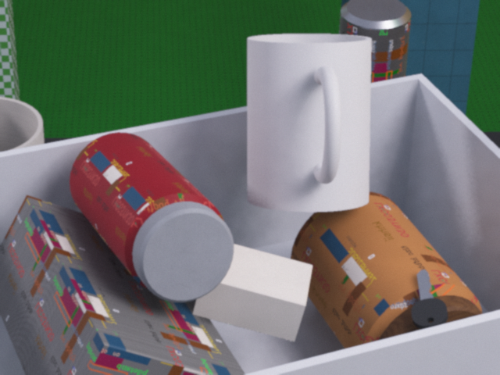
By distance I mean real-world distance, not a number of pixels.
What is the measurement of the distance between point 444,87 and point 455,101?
0.118 feet

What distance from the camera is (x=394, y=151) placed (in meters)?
1.007

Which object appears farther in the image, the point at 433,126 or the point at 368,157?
the point at 433,126

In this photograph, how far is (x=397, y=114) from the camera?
0.990 meters

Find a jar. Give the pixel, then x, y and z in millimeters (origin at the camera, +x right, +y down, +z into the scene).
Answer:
(151, 217), at (-55, 17, 772)

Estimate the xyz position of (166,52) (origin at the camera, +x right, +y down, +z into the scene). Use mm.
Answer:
(-197, -317, 3261)

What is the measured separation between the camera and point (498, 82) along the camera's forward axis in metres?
3.174

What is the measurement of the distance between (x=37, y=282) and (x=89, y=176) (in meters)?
0.078

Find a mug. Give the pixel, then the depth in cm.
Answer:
(308, 121), 84.3 cm

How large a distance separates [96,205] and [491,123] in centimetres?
227.8

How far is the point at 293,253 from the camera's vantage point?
92.0 centimetres

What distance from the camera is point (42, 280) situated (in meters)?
0.810

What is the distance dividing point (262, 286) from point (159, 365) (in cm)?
9.8

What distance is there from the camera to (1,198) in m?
0.899

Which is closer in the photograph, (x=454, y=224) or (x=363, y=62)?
(x=363, y=62)

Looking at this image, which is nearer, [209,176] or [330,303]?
[330,303]

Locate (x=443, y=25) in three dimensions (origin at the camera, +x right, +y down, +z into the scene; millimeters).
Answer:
(319, -267, 2286)

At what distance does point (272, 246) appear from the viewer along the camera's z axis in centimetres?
100.8

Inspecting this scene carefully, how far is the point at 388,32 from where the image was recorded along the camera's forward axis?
3.360 feet
